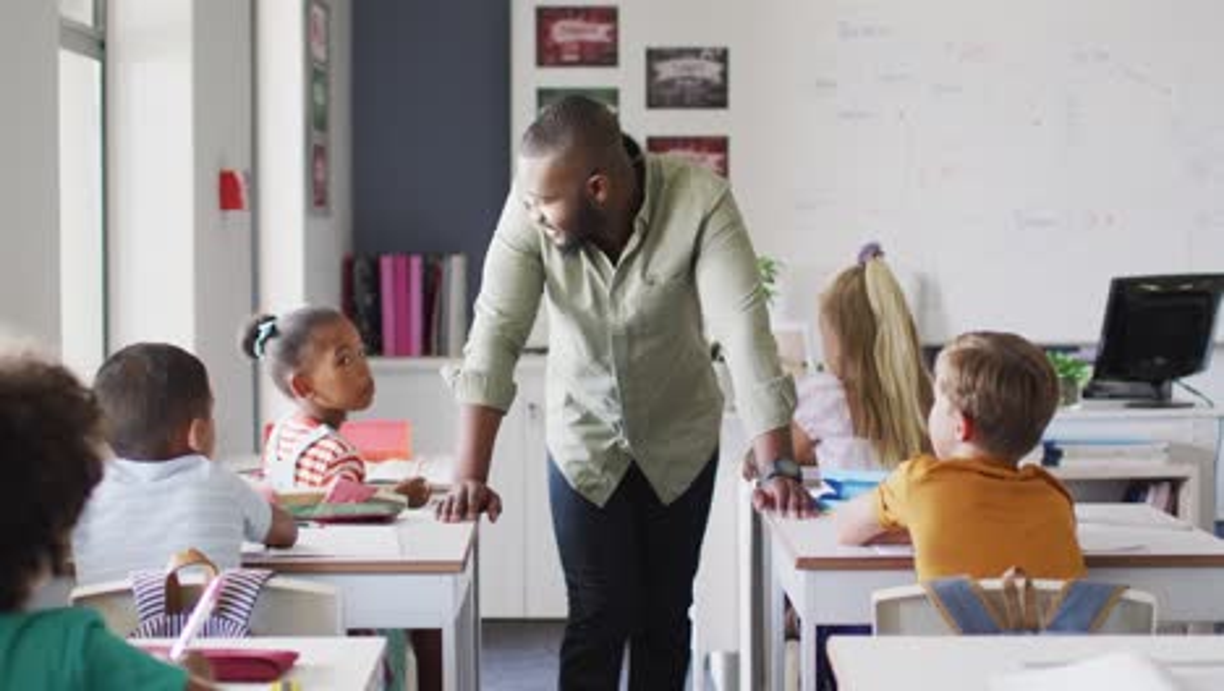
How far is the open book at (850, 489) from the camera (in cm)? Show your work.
Opposite edges: (818, 503), (886, 473)
Real span ≈ 14.1 cm
Span in pixels = √((886 - 818)² + (503 - 473)²) = 74 px
Focal length ≈ 1800 px
Distance = focal length · real span / span in pixels = 1800 · 14.1 / 74 = 343.0 cm
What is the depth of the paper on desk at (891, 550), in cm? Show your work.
Opposite edges: (869, 549), (913, 552)
Real span ≈ 7.1 cm
Span in pixels = √((913 - 869)² + (552 - 549)²) = 44 px
Distance = focal length · real span / span in pixels = 1800 · 7.1 / 44 = 290.5 cm
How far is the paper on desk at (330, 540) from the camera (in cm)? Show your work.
Opposite edges: (244, 545), (400, 544)
Real span ≈ 26.2 cm
Span in pixels = √((400 - 244)² + (545 - 544)²) = 156 px
Distance = focal length · real span / span in pixels = 1800 · 26.2 / 156 = 302.3 cm
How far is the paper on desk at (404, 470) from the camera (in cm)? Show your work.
Opposite edges: (366, 470), (453, 470)
Real span ≈ 19.2 cm
Span in pixels = 453 - 366 = 87 px
Distance = focal length · real span / span in pixels = 1800 · 19.2 / 87 = 397.2 cm
